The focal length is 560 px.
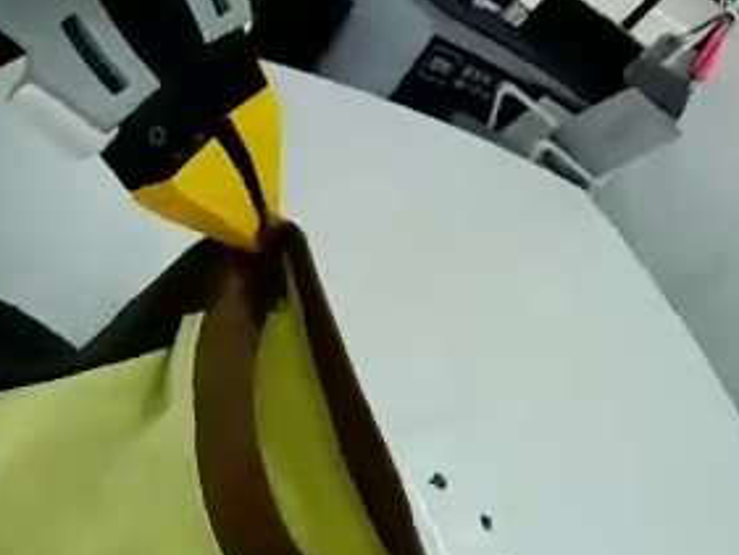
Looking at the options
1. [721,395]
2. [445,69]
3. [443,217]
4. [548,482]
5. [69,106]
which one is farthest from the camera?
[445,69]

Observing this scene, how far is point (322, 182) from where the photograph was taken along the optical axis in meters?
0.42

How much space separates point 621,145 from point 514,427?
1729mm

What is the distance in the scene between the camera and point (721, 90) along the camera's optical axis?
200.8 centimetres

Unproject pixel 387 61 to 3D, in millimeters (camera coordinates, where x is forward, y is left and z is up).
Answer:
(2017, -52, 834)

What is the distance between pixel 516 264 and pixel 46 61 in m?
0.44

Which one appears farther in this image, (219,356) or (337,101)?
(337,101)

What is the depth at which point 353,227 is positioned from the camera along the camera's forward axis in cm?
39.3

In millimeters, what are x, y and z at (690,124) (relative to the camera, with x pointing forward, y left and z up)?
(2135, -1371, 770)

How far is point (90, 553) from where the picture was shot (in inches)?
5.33

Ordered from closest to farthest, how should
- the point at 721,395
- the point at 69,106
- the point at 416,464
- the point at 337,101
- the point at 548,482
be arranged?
the point at 69,106, the point at 416,464, the point at 548,482, the point at 337,101, the point at 721,395

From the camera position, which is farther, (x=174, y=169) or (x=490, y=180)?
(x=490, y=180)

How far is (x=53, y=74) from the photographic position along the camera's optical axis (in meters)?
0.11

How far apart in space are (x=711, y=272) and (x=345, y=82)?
1.71 meters

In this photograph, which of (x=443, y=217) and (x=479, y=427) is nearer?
(x=479, y=427)

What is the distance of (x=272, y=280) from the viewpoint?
0.574 ft

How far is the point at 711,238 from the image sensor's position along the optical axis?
2.08 metres

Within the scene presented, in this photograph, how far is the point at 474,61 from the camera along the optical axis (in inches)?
78.73

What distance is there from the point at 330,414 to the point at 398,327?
0.638ft

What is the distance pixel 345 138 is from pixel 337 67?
1.90 m

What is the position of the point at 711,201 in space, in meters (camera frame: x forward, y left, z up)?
(2.081, -1.439, 0.418)

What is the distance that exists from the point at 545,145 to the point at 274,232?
5.385 feet

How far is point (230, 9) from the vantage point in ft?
0.51
